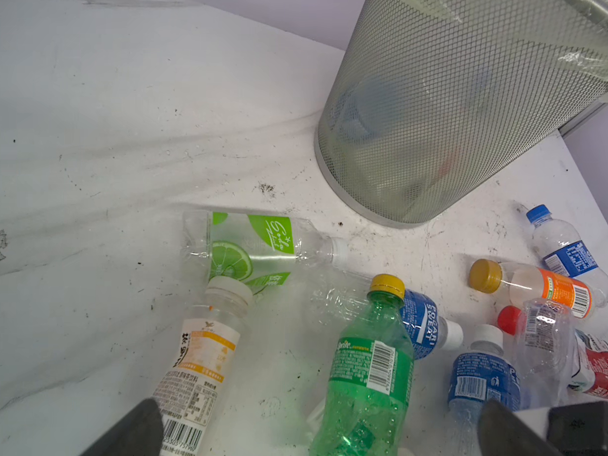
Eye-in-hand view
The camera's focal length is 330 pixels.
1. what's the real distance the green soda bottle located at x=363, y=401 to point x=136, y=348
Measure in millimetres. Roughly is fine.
It comes to 190 mm.
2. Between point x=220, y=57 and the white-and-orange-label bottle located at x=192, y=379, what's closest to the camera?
The white-and-orange-label bottle located at x=192, y=379 sits closer.
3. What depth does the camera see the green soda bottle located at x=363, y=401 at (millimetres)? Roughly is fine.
Close to 228 mm.
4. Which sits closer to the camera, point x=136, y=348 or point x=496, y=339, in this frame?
Closer: point x=136, y=348
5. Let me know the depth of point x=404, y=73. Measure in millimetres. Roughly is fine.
287 mm from the camera.
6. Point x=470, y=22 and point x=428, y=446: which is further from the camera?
Point x=428, y=446.
